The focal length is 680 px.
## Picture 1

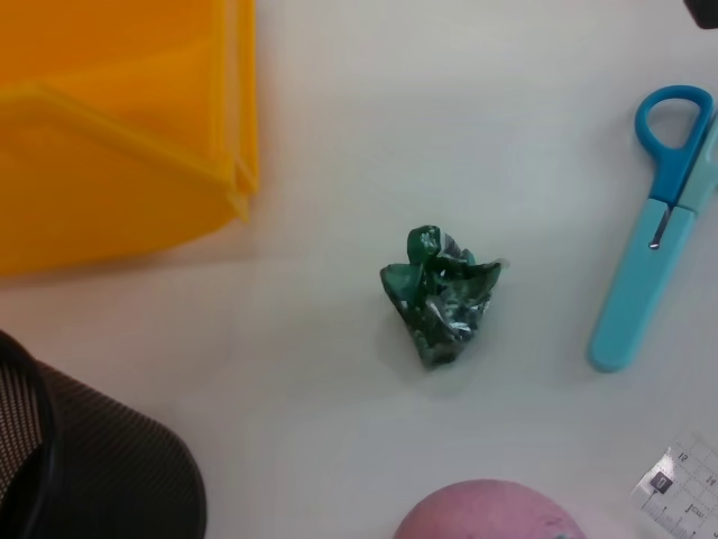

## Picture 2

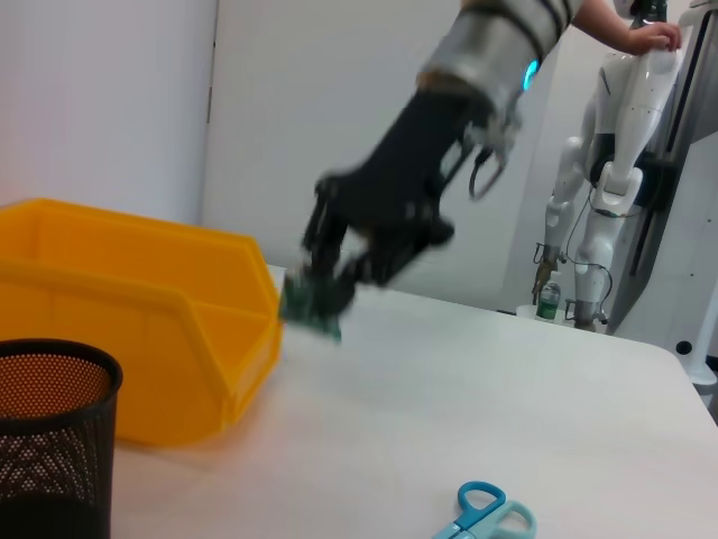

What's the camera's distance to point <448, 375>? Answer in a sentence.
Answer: In camera coordinates, point <448, 375> has a depth of 62.8 cm.
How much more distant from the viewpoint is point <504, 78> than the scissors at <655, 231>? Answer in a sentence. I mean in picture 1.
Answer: Along the depth axis, point <504, 78> lies beyond the scissors at <655, 231> by 5.0 cm.
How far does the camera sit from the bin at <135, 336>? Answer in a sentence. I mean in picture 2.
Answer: The camera is separated from the bin at <135, 336> by 42.5 cm.
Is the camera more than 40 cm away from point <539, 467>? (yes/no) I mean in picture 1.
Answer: No.
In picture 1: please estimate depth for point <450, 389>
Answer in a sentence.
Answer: The distance between the lens and point <450, 389> is 25.1 cm.
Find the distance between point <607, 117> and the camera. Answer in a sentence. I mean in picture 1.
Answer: The distance between the lens and point <607, 117> is 28.7 cm.
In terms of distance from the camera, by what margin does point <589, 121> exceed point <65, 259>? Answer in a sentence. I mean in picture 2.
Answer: Point <589, 121> sits deeper in the scene than point <65, 259>, by 146.6 cm.
